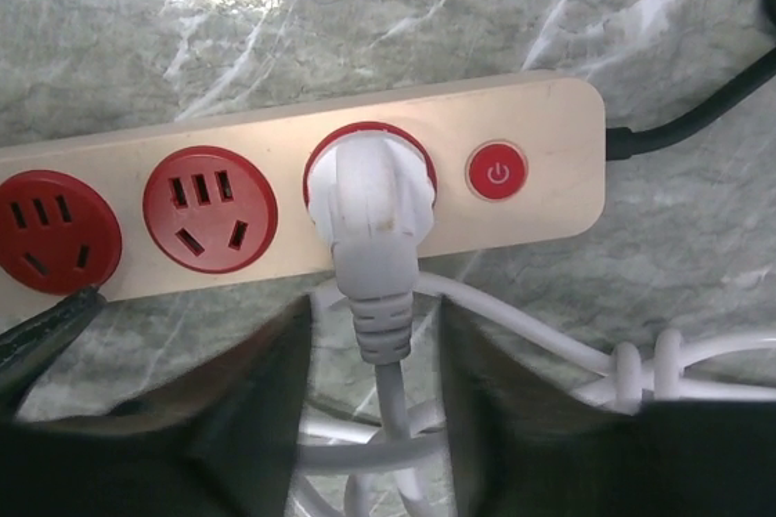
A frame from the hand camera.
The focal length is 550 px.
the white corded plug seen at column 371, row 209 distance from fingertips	1.4 inches
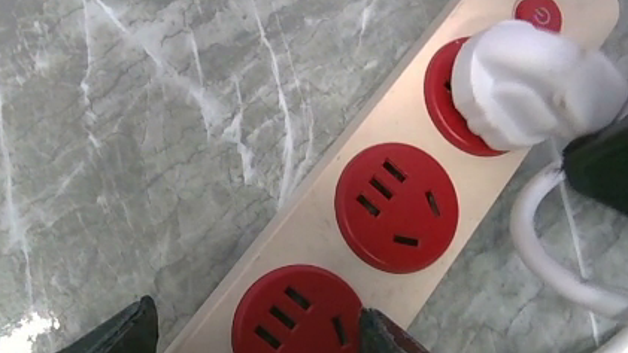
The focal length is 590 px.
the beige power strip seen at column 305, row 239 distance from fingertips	1.0 inches
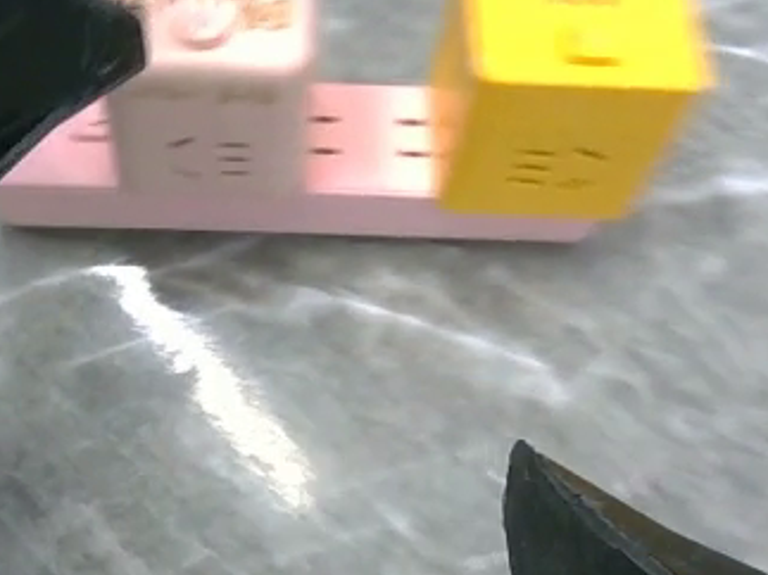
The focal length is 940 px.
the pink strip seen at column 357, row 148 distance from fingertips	6.8 inches
